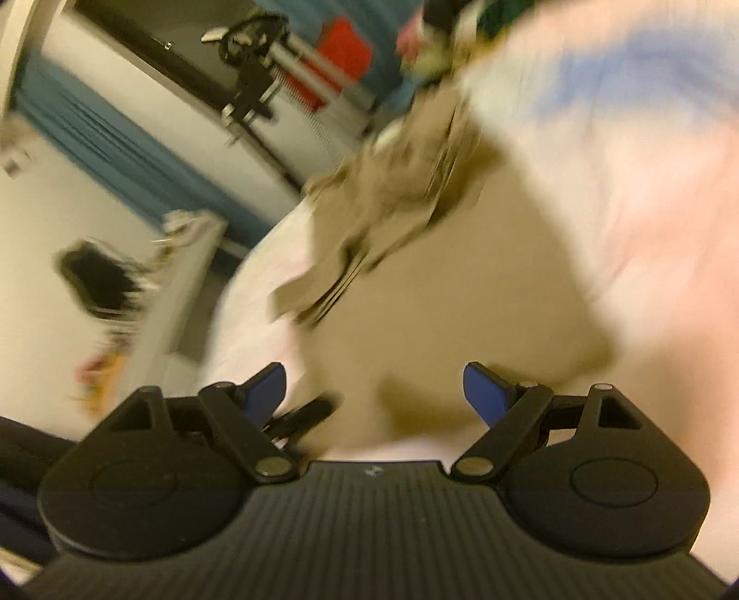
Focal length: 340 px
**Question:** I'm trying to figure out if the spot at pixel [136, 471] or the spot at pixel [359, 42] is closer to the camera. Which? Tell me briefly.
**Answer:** The spot at pixel [136, 471] is closest.

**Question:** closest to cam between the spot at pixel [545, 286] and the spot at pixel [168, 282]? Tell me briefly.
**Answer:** Looks like the spot at pixel [545, 286].

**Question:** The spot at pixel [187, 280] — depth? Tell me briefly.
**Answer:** Roughly 1.355 m from the viewpoint.

